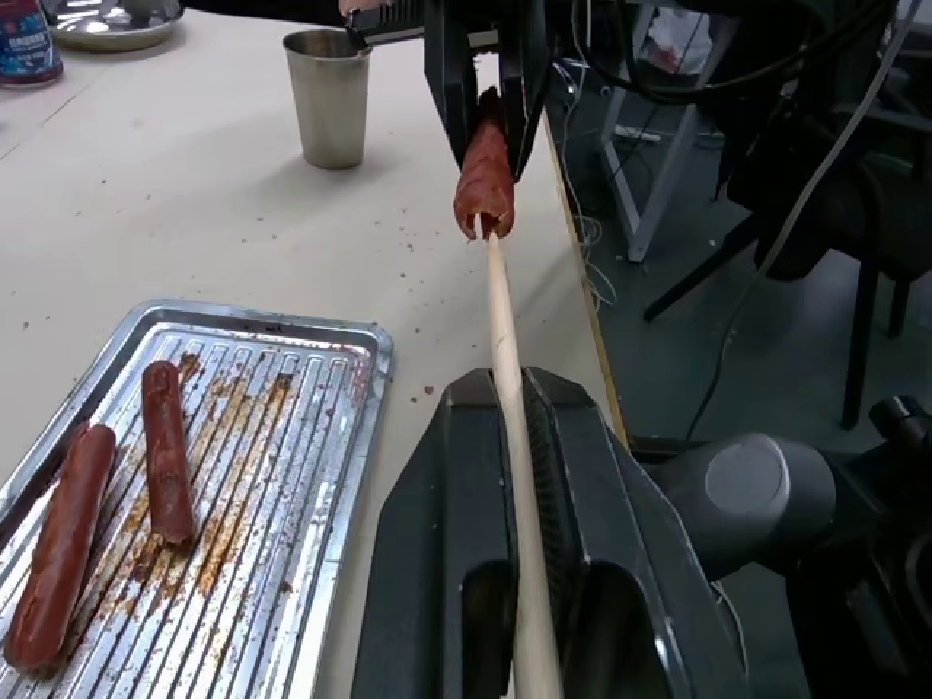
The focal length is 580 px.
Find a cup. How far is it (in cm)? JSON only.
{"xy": [328, 69], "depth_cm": 39.6}
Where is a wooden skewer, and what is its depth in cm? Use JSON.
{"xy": [535, 666], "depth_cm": 6.2}
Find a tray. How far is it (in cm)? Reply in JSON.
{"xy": [224, 619], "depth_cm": 20.0}
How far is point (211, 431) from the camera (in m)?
0.254
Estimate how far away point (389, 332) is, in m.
0.313
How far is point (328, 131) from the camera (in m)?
0.424
